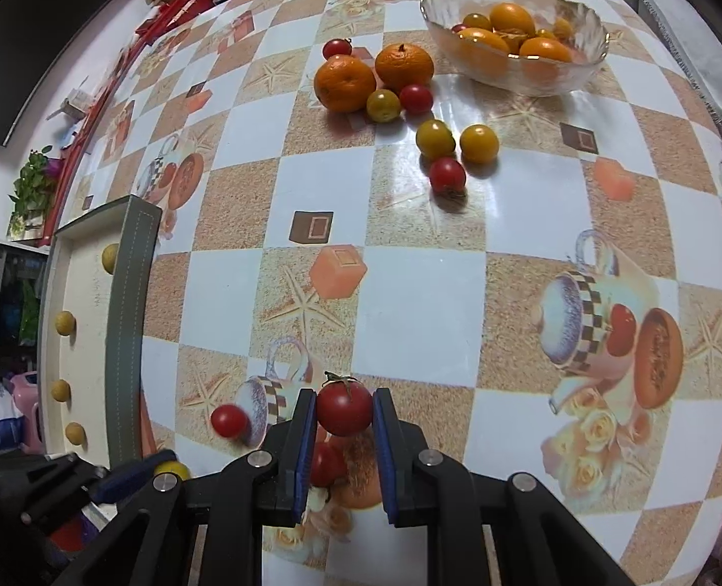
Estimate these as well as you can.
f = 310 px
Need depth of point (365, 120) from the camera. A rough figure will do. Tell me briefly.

Somewhere near 7 inches.

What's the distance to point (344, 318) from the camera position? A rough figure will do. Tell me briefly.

Roughly 6 inches from the viewpoint.

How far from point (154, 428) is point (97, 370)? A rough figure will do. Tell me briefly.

About 4 inches apart.

